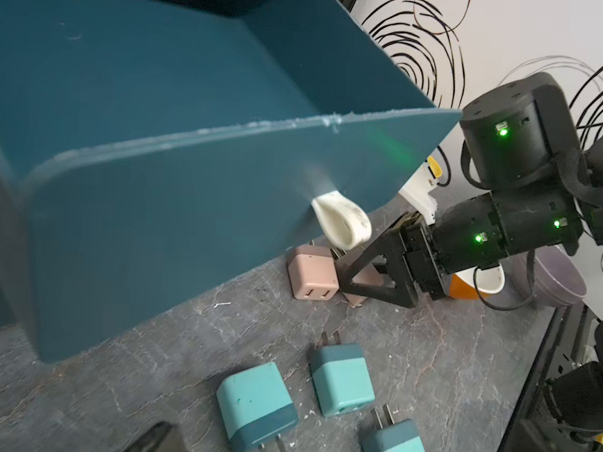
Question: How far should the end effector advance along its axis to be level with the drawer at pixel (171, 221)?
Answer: 0.4 in

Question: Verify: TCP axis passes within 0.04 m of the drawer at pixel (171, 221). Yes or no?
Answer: no

